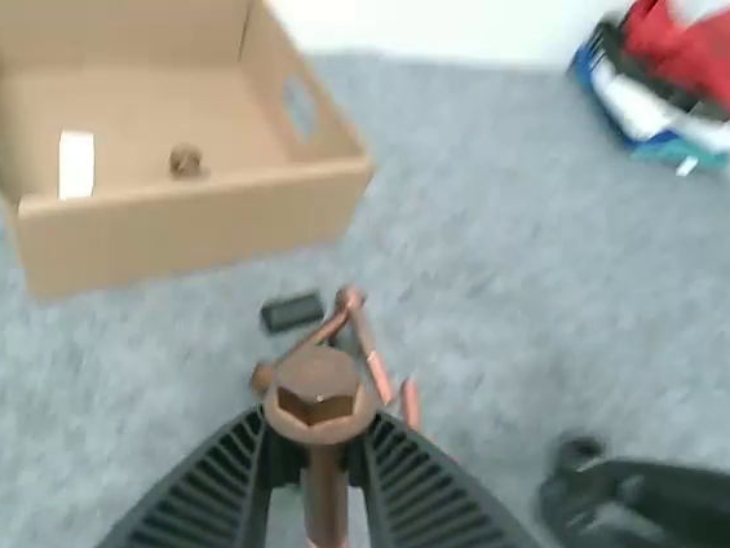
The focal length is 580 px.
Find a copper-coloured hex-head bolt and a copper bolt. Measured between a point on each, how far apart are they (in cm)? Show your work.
Copper-coloured hex-head bolt: at (350, 300), depth ~ 35.2 cm
Copper bolt: at (324, 332), depth ~ 33.8 cm
Offset across the image ~ 2.4 cm
Depth offset = 35.2 - 33.8 = 1.4 cm
Straight-line distance = sqrt(offset across the image**2 + depth offset**2) = sqrt(2.4**2 + 1.4**2) = 2.8 cm
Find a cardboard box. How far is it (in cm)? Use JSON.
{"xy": [153, 76], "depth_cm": 42.1}
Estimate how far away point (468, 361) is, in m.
0.375
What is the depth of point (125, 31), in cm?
39.6
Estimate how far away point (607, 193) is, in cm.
54.9
